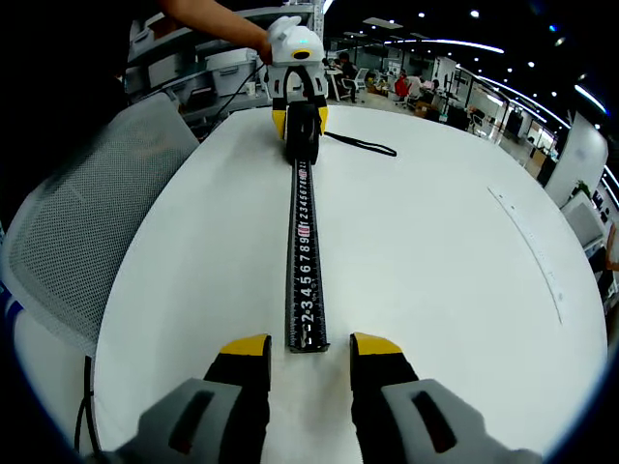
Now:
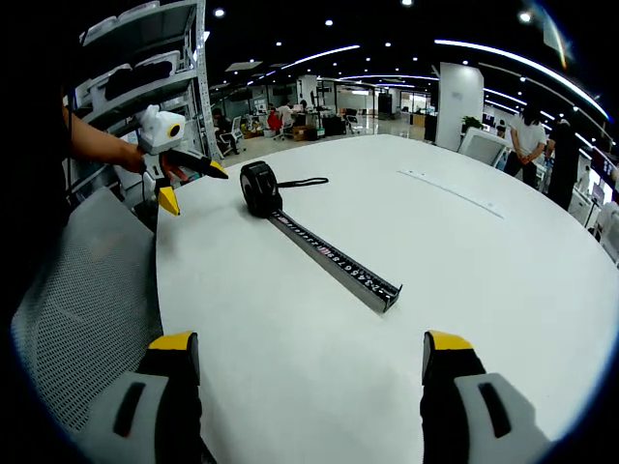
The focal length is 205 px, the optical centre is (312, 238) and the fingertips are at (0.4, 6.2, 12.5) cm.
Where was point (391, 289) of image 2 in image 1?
[320, 334]
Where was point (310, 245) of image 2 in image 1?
[297, 216]
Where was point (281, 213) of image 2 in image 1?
[309, 166]
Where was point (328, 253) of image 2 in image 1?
[303, 236]
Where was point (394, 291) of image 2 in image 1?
[320, 339]
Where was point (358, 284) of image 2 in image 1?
[293, 297]
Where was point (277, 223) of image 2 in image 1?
[294, 175]
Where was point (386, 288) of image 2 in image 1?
[316, 329]
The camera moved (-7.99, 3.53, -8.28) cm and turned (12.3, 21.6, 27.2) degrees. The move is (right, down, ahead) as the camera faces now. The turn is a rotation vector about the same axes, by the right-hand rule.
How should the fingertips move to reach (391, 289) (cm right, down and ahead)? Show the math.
In image 1: (320, 334)
Lens distortion: small
Without the rotation = (320, 334) rotated by (-12.3, -21.6, -27.2) degrees = (302, 397)
Disparity in y = 397 - 289 = 108 px
Pixels from centre = 397 - 238 = 159 px
Depth = (focal length × move down - pixels from centre × move ahead) / disparity = (205 × 3.53 - 159 × (-8.28)) / 108 = (723.65 - (-1316.52)) / 108 = 2040.17 / 108 = 18.9 cm
Right of the camera ≈ 7.8 cm
Down from the camera ≈ 5.1 cm
From the fingertips = (right, down, depth) - fingertips = (7.8, 5.1, 18.9) - (0.4, 6.2, 12.5) = (7.4, -1.1, 6.4) cm
Between the fingers? no
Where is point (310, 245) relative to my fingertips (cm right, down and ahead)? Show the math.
In image 1: (297, 216)
Lens distortion: small
Without the rotation = (297, 216) rotated by (-12.3, -21.6, -27.2) degrees = (217, 289)
Disparity in x = 217 - 310 = -93 px
Pixels from centre = 217 - 312 = -95 px
Depth = (focal length × move right - pixels from centre × move ahead) / disparity = (205 × (-7.99) - (-95) × (-8.28)) / (-93) = (-1637.95 - 786.6) / (-93) = -2424.55 / (-93) = 26.1 cm
Right of the camera = (x - centre x) × depth / focal length = (310 - 312) × 26.1 / 205 = -0.3 cm
Down from the camera = (y - centre y) × depth / focal length = (245 - 238) × 26.1 / 205 = 0.9 cm
From the fingertips = (right, down, depth) - fingertips = (-0.3, 0.9, 26.1) - (0.4, 6.2, 12.5) = (-0.7, -5.3, 13.6) cm
Between the fingers? no
